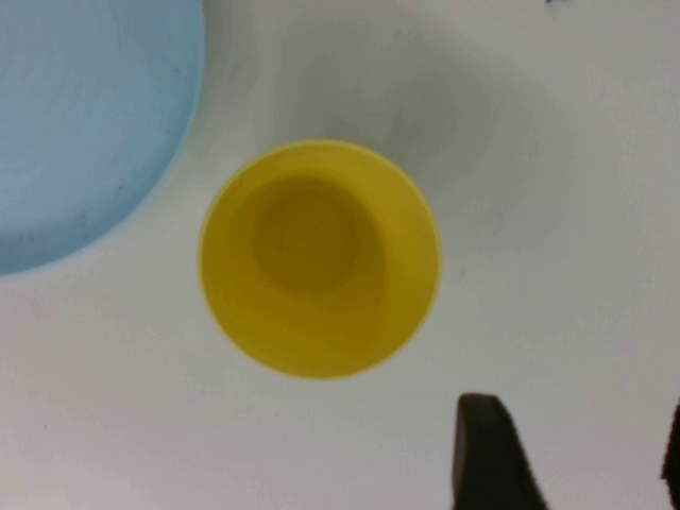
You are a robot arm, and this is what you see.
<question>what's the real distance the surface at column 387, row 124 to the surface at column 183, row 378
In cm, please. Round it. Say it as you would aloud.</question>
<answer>Sixteen centimetres</answer>
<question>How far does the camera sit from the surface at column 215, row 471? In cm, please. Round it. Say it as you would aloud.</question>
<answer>Thirty-two centimetres</answer>
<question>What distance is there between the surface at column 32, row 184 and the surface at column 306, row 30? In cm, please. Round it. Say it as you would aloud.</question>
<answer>Fourteen centimetres</answer>
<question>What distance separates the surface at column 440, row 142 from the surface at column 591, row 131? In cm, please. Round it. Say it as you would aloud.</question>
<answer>Seven centimetres</answer>
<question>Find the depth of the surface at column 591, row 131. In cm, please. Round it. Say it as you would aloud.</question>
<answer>Thirty-one centimetres</answer>
